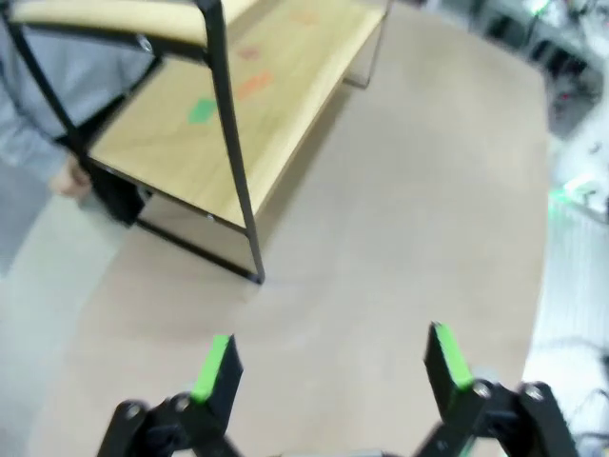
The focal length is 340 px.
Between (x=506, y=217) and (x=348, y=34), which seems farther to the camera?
(x=506, y=217)

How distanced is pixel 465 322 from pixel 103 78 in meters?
0.691

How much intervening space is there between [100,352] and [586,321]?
86.3 centimetres

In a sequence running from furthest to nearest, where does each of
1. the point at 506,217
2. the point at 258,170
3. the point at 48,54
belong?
the point at 506,217 → the point at 48,54 → the point at 258,170

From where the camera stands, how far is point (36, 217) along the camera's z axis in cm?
129.6

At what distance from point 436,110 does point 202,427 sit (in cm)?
62.4

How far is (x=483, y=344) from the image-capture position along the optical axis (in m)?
0.415

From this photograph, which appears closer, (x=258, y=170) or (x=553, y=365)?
(x=258, y=170)

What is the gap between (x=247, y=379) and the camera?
0.379 m

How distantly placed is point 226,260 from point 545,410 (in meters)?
0.396

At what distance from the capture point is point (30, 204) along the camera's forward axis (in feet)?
4.320

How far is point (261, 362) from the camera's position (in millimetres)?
389

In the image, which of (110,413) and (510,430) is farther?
(110,413)

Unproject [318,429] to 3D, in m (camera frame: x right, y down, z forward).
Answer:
(0.008, 0.215, 0.363)

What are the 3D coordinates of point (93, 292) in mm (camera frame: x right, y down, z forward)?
(-295, 63, 399)

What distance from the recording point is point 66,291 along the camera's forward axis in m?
1.188

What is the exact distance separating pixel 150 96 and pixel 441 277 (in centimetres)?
43.0

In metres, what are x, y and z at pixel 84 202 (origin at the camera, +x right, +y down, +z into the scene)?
(-1.053, -0.202, 1.346)

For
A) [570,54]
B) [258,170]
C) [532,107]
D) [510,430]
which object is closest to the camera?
[510,430]

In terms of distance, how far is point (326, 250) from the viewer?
0.449 meters

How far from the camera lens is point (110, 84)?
48.9 centimetres

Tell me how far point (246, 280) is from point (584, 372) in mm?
665

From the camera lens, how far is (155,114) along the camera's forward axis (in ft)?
1.045
